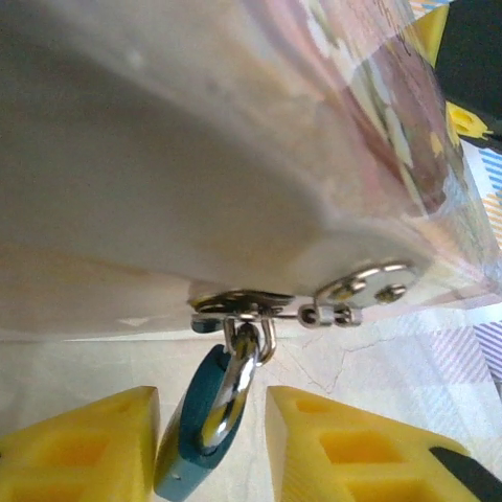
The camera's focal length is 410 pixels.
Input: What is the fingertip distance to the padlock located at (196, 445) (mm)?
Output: 13mm
